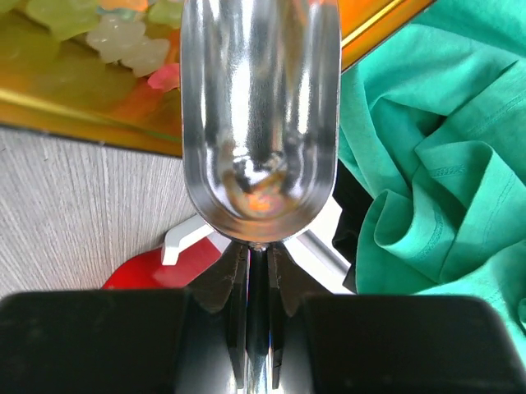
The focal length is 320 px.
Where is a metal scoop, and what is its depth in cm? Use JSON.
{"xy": [260, 59], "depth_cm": 10.6}
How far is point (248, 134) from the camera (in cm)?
11.6
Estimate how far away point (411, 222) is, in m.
0.207
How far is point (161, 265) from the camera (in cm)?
35.7
